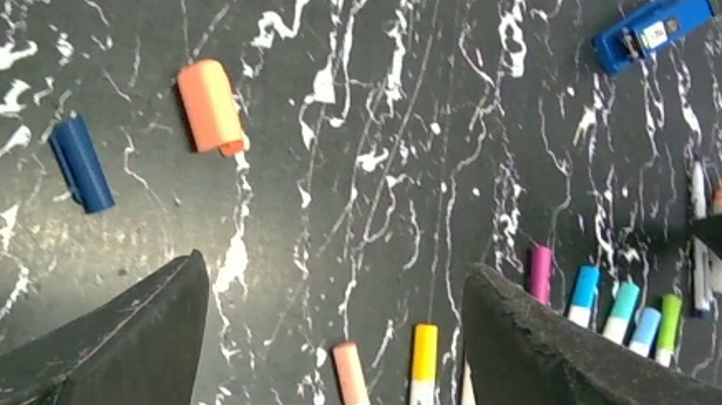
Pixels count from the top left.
<question>gripper to the blue cap @ (82,163): go left or go right? Use a full sentence.</question>
<answer>To bring the tool in line with the blue cap @ (82,163), nudge it left.</answer>
<question>Along the approach direction, how far is the blue cap @ (82,163) past the fingertips, in centimeters? Use a full sentence.</question>
<answer>The gripper's remaining advance to be level with the blue cap @ (82,163) is 10.4cm.</answer>
<question>Give the horizontal offset in the image from the fingertips to the orange cap @ (213,107). In centimeters, please. Use a full sentence.</question>
<answer>The sideways correction needed to align the end effector with the orange cap @ (213,107) is 5.7cm to the left.</answer>
